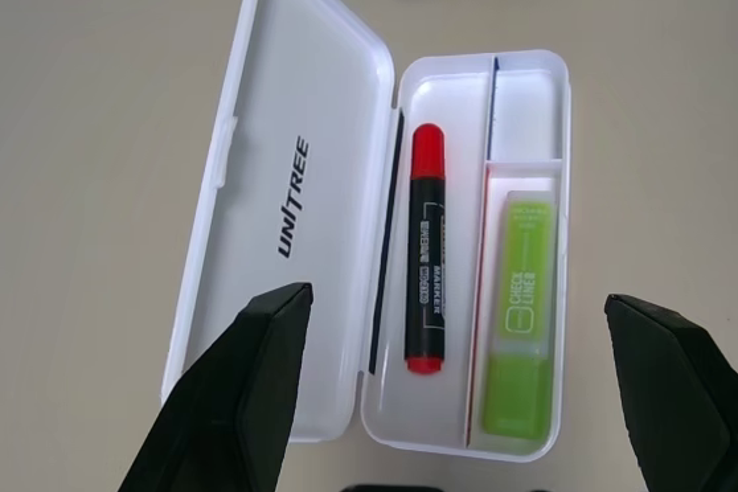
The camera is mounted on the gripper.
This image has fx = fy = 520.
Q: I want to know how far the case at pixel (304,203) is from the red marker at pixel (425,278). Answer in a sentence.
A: distance from the case at pixel (304,203) to the red marker at pixel (425,278) is roughly 0.063 meters
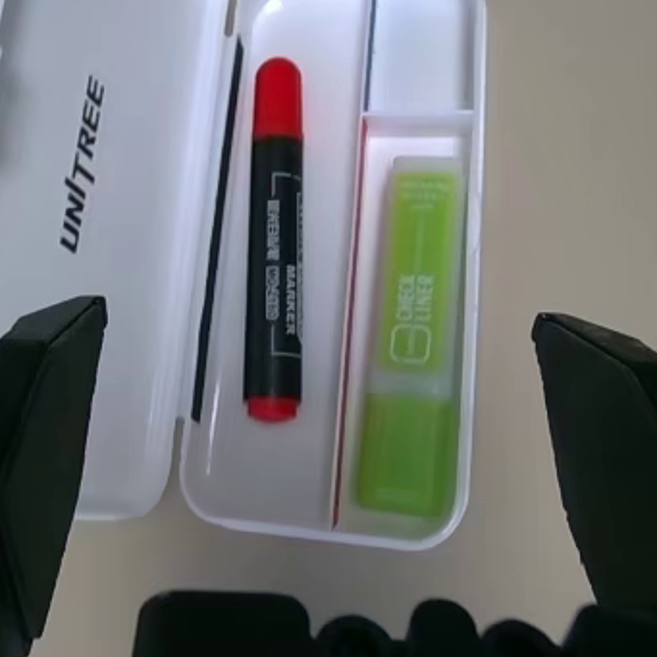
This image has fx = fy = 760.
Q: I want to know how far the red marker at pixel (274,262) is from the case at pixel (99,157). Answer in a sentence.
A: distance from the red marker at pixel (274,262) to the case at pixel (99,157) is roughly 0.063 meters
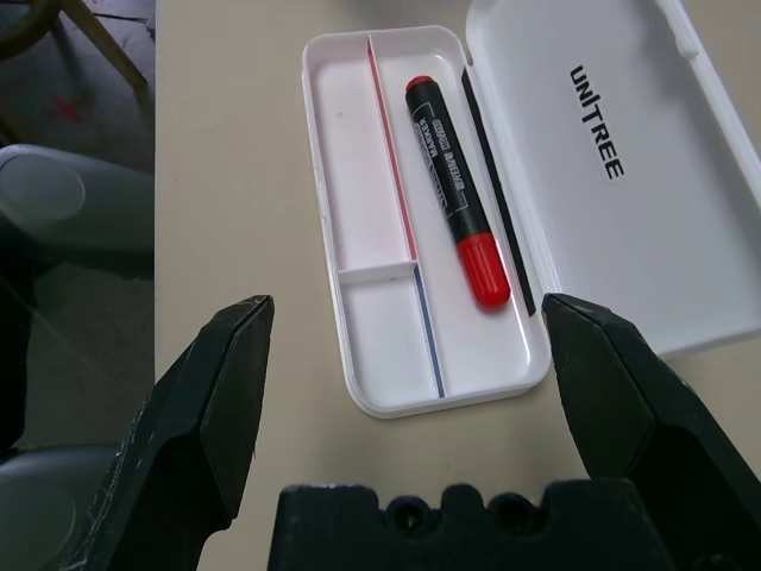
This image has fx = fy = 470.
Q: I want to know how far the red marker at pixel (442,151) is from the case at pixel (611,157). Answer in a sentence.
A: distance from the red marker at pixel (442,151) to the case at pixel (611,157) is roughly 0.075 meters
